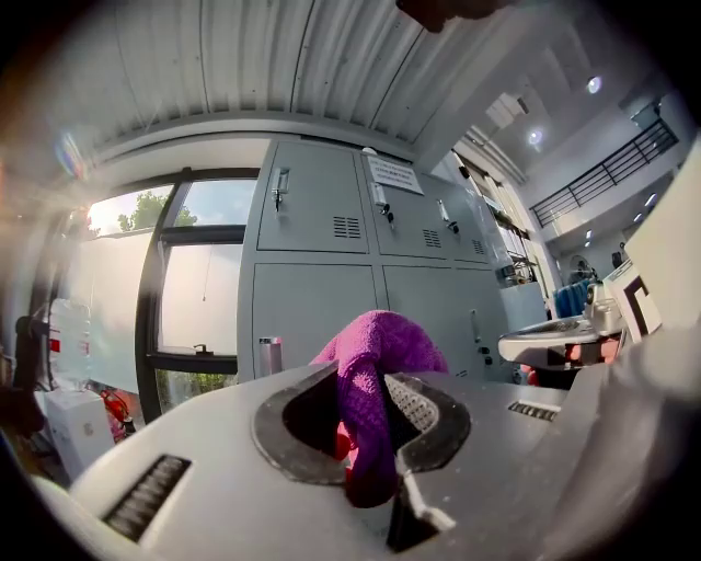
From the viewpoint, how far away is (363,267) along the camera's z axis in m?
0.382

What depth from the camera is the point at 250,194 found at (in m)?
1.092

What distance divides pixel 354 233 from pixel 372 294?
6.17 inches

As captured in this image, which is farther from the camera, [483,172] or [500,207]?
[483,172]

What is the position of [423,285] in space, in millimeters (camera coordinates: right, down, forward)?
(193, 13, 427)

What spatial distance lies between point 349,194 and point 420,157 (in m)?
1.514

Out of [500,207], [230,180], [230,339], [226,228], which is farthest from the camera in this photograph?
[500,207]

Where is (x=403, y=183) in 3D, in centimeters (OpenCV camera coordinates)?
(18.8, -35.6, 54.1)

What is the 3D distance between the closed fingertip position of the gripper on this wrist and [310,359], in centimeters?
21.9

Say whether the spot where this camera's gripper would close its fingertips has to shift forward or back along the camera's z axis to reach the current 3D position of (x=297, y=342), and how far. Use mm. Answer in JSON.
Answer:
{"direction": "forward", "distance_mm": 179}

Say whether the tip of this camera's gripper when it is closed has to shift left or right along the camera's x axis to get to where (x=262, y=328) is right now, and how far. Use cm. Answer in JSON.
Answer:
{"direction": "left", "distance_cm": 17.3}

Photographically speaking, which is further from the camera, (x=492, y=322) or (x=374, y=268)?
(x=492, y=322)

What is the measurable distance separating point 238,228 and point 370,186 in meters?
0.930

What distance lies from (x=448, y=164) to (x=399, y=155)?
115.5cm

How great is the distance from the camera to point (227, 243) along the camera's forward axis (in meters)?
0.907

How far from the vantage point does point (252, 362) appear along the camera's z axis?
0.251 meters

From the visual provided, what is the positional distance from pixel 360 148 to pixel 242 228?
1.205m

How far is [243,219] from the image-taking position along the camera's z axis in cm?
101.2

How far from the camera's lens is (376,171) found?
514mm

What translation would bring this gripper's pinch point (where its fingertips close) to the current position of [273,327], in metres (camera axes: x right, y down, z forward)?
(-0.154, 0.033, 0.173)

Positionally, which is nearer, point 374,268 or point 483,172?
point 374,268

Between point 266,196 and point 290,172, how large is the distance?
0.112m

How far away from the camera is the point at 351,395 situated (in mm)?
83

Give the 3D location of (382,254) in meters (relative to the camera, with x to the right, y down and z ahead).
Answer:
(0.078, -0.066, 0.415)

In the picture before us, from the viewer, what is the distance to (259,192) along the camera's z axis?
1.155 feet

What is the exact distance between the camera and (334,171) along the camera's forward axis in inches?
17.76

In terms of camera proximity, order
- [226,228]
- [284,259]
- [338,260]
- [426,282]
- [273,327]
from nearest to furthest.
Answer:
[273,327] → [284,259] → [338,260] → [426,282] → [226,228]
